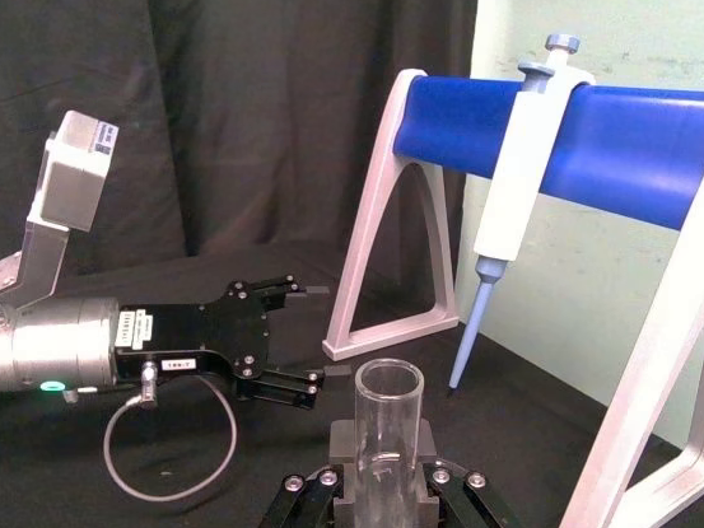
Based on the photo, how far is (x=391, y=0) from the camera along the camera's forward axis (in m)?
0.758

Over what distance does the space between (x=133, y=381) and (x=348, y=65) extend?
605 millimetres

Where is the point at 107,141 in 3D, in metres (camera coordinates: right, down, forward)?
(-0.113, -0.057, 0.231)

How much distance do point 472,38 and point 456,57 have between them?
1.98 inches

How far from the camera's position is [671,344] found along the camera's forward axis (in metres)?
0.254

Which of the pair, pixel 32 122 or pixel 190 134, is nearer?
pixel 32 122

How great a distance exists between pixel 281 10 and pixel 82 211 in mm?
574

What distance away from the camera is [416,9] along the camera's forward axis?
0.775 metres

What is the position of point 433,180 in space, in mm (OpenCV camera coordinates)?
(80, -83, 499)

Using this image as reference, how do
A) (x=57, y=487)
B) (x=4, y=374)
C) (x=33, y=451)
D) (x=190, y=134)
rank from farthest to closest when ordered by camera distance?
(x=190, y=134) → (x=33, y=451) → (x=57, y=487) → (x=4, y=374)

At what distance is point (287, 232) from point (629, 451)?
642 millimetres

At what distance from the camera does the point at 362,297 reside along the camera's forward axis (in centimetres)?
65.1

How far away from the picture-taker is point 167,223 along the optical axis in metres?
0.718

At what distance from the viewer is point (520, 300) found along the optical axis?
91.4 cm

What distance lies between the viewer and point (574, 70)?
1.004 ft

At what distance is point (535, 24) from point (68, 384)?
0.774m

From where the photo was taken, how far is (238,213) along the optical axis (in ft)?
2.572

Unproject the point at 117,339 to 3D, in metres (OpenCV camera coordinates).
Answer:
(-0.146, 0.047, 0.307)

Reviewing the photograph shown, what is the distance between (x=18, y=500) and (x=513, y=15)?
85.9cm

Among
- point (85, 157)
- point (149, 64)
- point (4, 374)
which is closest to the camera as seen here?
point (85, 157)

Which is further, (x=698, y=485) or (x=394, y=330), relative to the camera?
(x=394, y=330)

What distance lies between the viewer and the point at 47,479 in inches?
13.97

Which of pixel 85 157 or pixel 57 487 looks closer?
pixel 85 157
